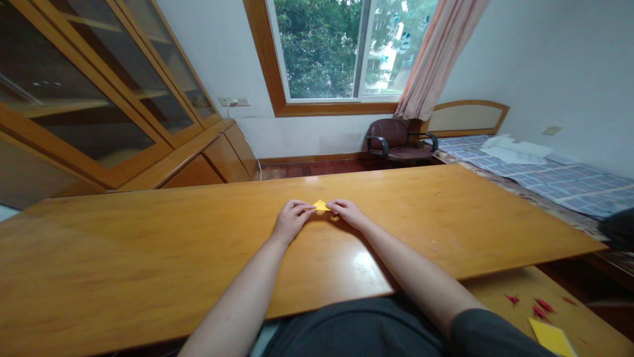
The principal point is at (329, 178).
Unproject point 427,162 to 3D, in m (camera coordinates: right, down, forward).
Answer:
(1.178, -0.257, 1.856)

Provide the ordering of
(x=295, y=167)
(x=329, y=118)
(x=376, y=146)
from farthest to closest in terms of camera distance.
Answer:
(x=295, y=167), (x=329, y=118), (x=376, y=146)

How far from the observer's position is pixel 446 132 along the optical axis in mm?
1829

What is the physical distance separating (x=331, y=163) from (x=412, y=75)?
136.3 cm

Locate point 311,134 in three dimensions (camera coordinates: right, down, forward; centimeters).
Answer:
(-20.8, -66.2, 177.3)

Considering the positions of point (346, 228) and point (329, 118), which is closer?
point (346, 228)

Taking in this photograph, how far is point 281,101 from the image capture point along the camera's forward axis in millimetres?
1443

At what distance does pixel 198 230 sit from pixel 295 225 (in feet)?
1.00

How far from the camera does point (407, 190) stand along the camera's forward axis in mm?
579

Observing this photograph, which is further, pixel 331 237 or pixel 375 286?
pixel 331 237

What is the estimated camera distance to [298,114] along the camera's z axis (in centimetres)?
155.7

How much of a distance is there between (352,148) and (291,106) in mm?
915

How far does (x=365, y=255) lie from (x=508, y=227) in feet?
1.45

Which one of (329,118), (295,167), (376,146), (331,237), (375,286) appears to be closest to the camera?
(375,286)

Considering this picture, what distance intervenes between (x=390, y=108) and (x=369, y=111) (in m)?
0.22

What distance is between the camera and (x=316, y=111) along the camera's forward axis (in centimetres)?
156.9

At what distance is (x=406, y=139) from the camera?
69.88 inches

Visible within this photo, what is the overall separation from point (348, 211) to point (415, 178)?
399 mm

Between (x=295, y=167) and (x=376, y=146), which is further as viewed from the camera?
(x=295, y=167)

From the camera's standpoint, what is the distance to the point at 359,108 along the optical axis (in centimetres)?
162.4

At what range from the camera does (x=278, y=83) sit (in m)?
1.33

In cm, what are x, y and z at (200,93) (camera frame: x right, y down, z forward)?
(-104.0, -90.4, 124.7)

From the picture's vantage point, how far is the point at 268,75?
1.27 metres
